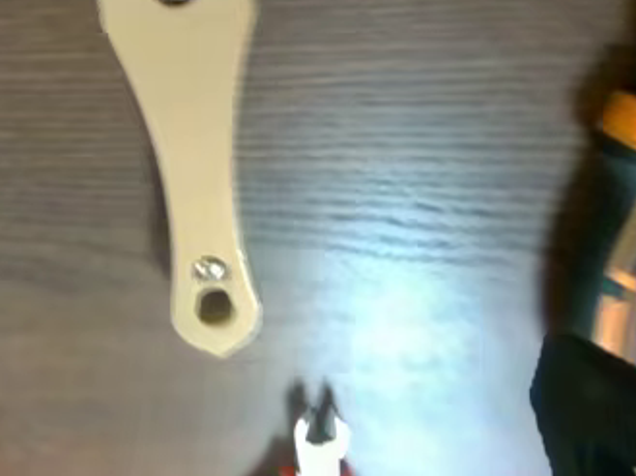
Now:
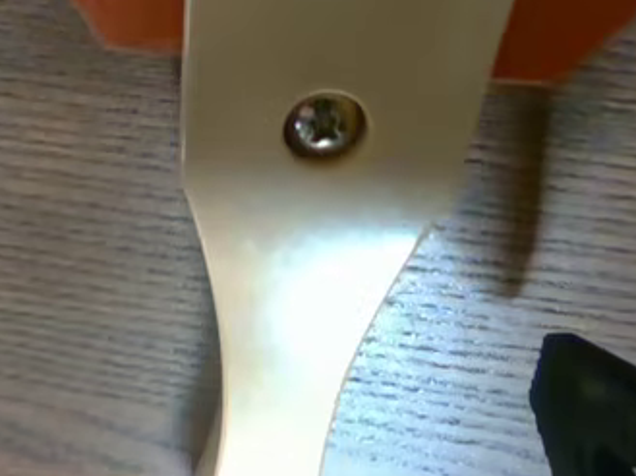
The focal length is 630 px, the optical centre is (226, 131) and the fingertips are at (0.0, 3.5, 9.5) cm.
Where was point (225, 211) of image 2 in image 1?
[135, 49]
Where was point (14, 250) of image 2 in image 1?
[24, 122]
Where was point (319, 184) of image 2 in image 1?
[183, 21]
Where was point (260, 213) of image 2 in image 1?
[152, 40]
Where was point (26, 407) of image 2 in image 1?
[50, 245]
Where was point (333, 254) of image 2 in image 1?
[199, 59]
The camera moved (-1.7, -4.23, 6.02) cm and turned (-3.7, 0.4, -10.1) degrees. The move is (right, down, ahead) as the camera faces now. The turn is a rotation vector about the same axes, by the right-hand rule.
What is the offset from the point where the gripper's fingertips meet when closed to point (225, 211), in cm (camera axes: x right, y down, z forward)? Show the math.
In image 1: (135, 49)
Lens distortion: small
Without the rotation = (135, 49) rotated by (3.7, -0.4, 10.1) degrees = (149, -8)
Parallax in y = -8 - 211 = -219 px
Pixels from centre = -8 - 131 = -139 px
Depth = (focal length × move down - pixels from centre × move ahead) / parallax = (630 × (-4.23) - (-139) × 6.02) / (-219) = (-2664.9 - (-836.78)) / (-219) = -1828.12 / (-219) = 8.3 cm
Right of the camera = (x - centre x) × depth / focal length = (225 - 226) × 8.3 / 630 = 0.0 cm
Down from the camera = (y - centre y) × depth / focal length = (211 - 131) × 8.3 / 630 = 1.1 cm
Offset = (right, down, depth) - fingertips = (0.0, 1.1, 8.3) - (0.0, 3.5, 9.5) = (0.0, -2.4, -1.2) cm
Between the fingers? no
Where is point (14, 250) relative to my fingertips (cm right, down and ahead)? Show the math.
In image 1: (24, 122)
Lens distortion: small
Without the rotation = (24, 122) rotated by (3.7, -0.4, 10.1) degrees = (27, 45)
Parallax in y = 45 - 250 = -205 px
Pixels from centre = 45 - 131 = -86 px
Depth = (focal length × move down - pixels from centre × move ahead) / parallax = (630 × (-4.23) - (-86) × 6.02) / (-205) = (-2664.9 - (-517.72)) / (-205) = -2147.18 / (-205) = 10.5 cm
Right of the camera = (x - centre x) × depth / focal length = (14 - 226) × 10.5 / 630 = -3.5 cm
Down from the camera = (y - centre y) × depth / focal length = (250 - 131) × 10.5 / 630 = 2.0 cm
Offset = (right, down, depth) - fingertips = (-3.5, 2.0, 10.5) - (0.0, 3.5, 9.5) = (-3.5, -1.5, 1.0) cm
Between the fingers? maybe
